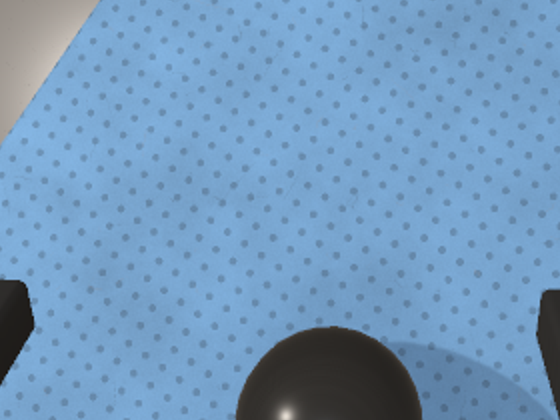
- Could you estimate how far the ball is from the fingertips of the gripper?
- 12.9 cm
- I need to point straight at point 425,391. How much left/right, how much up/down?
- Right: 3.7 cm, down: 14.2 cm
- What is the projected distance from the fingertips to point 425,391 along the approach direction?
- 12.7 cm
